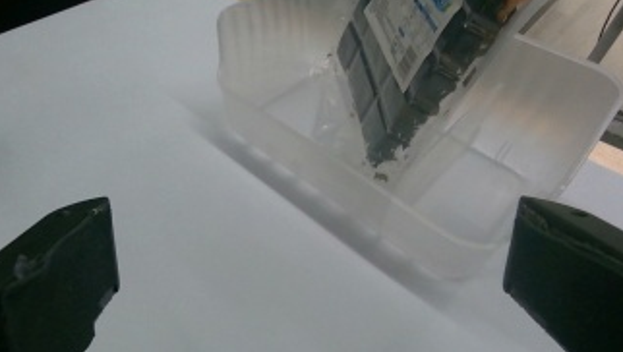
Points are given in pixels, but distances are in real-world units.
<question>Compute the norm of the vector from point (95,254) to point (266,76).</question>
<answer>Looks like 29.8 centimeters.</answer>
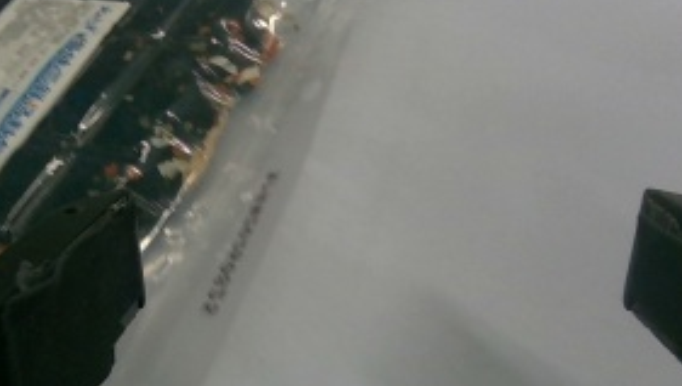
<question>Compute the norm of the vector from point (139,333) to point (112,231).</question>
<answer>Looks like 8.5 centimeters.</answer>
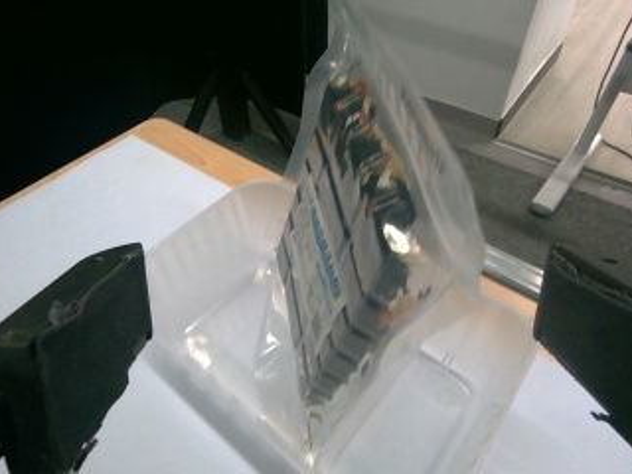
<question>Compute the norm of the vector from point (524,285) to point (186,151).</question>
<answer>Looks like 97.2 centimeters.</answer>
